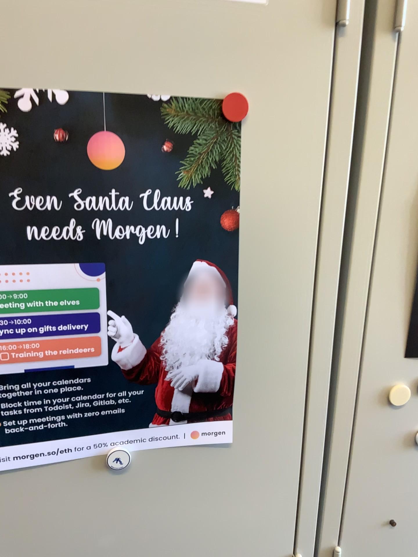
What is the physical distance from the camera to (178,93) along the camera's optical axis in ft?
1.61

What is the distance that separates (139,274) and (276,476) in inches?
14.0

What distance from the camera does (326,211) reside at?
57cm

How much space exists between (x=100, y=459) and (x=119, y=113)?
1.35 ft

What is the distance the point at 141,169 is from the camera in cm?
50

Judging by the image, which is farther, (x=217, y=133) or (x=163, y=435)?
(x=163, y=435)

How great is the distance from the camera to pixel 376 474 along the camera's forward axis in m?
0.69

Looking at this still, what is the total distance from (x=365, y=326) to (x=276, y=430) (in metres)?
0.19

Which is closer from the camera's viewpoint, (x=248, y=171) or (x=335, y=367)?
(x=248, y=171)

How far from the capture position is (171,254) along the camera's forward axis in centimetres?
53

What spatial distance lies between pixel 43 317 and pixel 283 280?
28 cm

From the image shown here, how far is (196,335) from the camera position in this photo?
0.56m

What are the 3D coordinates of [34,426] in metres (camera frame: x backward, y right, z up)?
(-0.54, -0.20, -0.18)

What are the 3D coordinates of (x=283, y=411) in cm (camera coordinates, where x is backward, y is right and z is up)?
(-63, 10, -19)

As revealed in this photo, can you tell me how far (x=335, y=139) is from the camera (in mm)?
546

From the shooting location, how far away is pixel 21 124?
468mm

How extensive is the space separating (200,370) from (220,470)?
0.52ft

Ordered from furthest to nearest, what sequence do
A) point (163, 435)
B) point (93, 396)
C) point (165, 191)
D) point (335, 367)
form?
point (335, 367), point (163, 435), point (93, 396), point (165, 191)

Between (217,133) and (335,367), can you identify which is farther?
(335,367)

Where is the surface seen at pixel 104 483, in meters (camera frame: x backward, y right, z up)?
(-0.59, -0.13, -0.27)

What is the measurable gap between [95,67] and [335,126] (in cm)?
27

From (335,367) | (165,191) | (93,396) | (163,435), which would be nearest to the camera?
(165,191)

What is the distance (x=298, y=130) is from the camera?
0.54 meters
